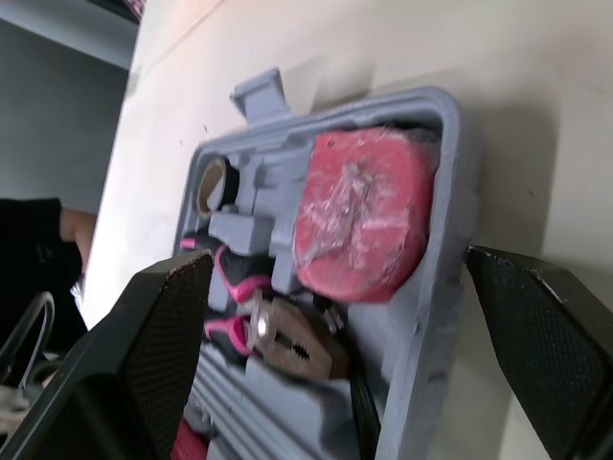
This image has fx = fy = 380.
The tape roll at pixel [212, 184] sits 0.24 metres from the camera.
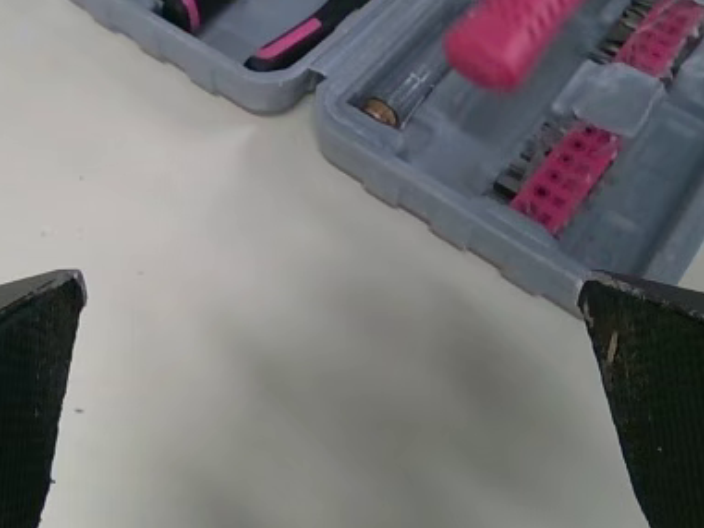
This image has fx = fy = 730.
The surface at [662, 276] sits 0.21 metres from the camera.
